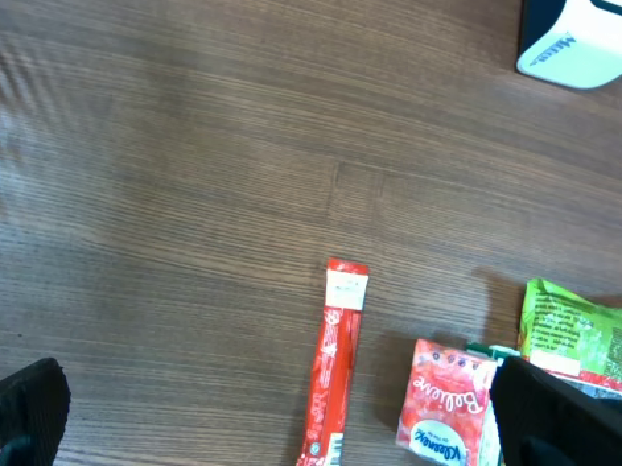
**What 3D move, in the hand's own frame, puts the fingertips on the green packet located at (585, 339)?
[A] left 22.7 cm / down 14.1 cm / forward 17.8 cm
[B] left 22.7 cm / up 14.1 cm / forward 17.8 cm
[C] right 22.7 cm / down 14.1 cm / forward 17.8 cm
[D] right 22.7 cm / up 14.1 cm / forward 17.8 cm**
[C]

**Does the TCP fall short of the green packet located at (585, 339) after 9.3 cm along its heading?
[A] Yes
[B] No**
[A]

